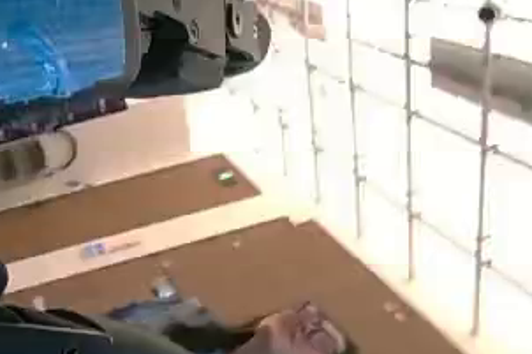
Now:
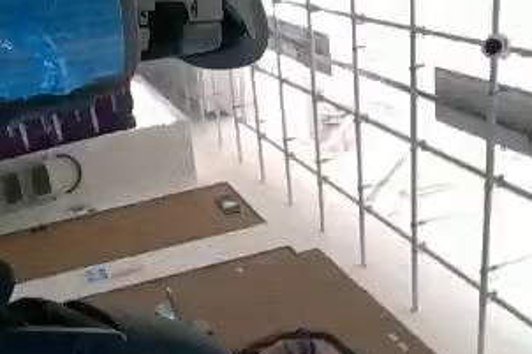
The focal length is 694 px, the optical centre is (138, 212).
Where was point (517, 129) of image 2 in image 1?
[511, 97]
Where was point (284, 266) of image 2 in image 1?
[281, 238]
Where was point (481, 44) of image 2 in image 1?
[476, 12]
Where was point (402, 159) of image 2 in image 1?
[397, 128]
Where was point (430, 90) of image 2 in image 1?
[425, 59]
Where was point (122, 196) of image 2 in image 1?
[117, 171]
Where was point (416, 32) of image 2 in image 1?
[410, 0]
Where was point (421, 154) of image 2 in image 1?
[416, 123]
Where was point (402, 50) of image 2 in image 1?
[396, 18]
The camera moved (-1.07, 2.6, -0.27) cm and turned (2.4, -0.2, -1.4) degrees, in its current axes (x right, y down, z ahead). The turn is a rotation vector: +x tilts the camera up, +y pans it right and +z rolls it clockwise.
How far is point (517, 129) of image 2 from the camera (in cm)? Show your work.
Same point in image 1: (511, 97)
Lens distortion: small
Without the rotation = (511, 97) rotated by (-2.4, 0.2, 1.4) degrees = (514, 136)
Shift in y = 136 - 129 = 7 px, too small to triangulate
Estimated depth ~ 295.4 cm
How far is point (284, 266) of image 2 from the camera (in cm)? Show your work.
Same point in image 1: (281, 238)
Lens distortion: small
Without the rotation = (281, 238) rotated by (-2.4, 0.2, 1.4) degrees = (283, 271)
Shift in y = 271 - 266 = 5 px, too small to triangulate
Estimated depth ~ 368.9 cm
